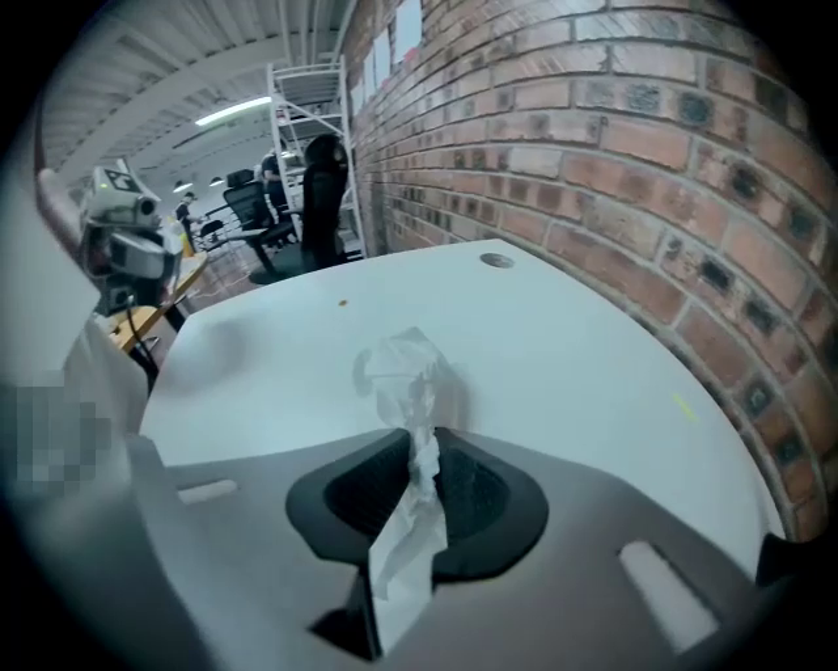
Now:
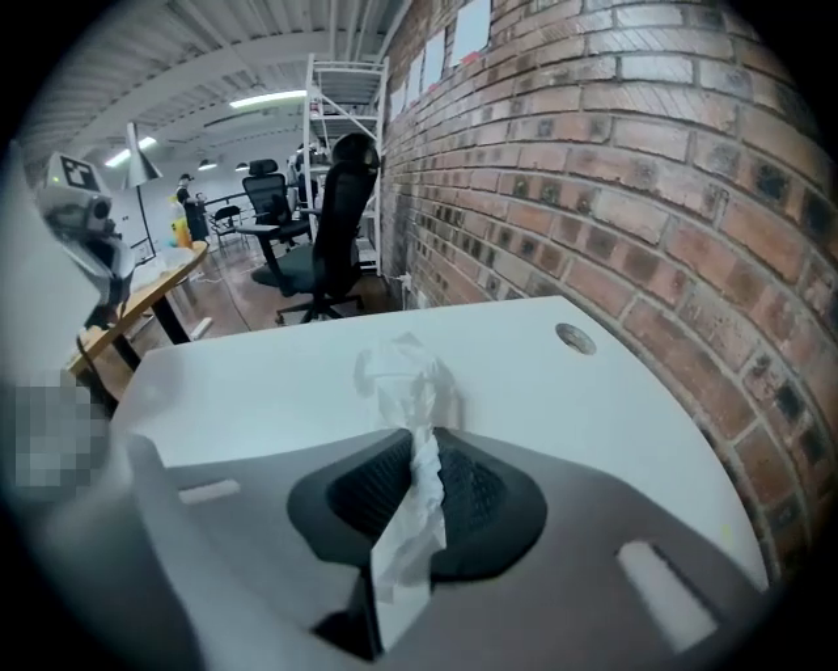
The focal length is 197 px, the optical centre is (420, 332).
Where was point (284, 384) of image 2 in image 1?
[294, 300]
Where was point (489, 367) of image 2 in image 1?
[417, 277]
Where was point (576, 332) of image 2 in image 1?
[500, 257]
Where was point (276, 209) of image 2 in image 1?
[259, 215]
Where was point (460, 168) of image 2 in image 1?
[415, 152]
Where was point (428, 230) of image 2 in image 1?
[400, 210]
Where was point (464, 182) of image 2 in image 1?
[420, 164]
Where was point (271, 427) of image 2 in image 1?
[288, 317]
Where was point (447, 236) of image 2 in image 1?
[414, 212]
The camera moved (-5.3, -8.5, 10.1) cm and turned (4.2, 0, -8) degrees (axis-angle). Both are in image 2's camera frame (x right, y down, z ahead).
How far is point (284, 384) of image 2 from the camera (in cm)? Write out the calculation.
Match in image 1: (294, 300)
Lens distortion: too large to triangulate
Depth ≈ 12.9 cm
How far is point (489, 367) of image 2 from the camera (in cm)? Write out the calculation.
Match in image 1: (417, 277)
Lens distortion: small
Corrected for the turn = (417, 277) rotated by (-4.2, 0, 8) degrees = (424, 292)
Parallax in y = 292 - 367 = -75 px
Pixels from centre = 292 - 332 = -40 px
Depth = (focal length * move down - pixels from centre * move ahead) / parallax = (197 * (-8.5) - (-40) * 10.1) / (-75) = (-1674.5 - (-404)) / (-75) = -1270.5 / (-75) = 16.9 cm
